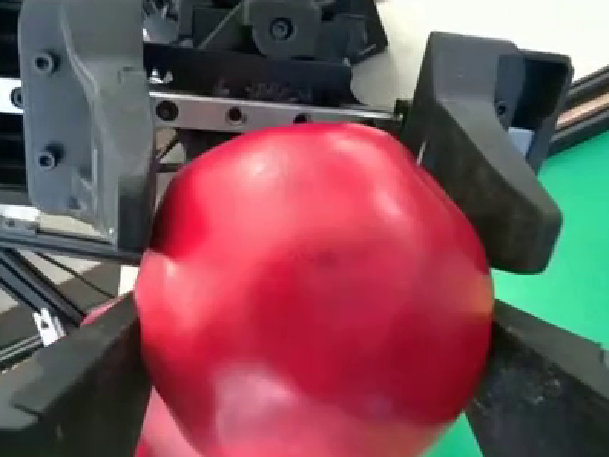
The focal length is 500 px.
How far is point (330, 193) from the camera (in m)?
0.080
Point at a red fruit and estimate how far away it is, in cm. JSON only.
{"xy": [318, 309], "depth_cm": 7.6}
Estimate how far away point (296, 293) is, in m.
0.076
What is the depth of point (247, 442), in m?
0.080
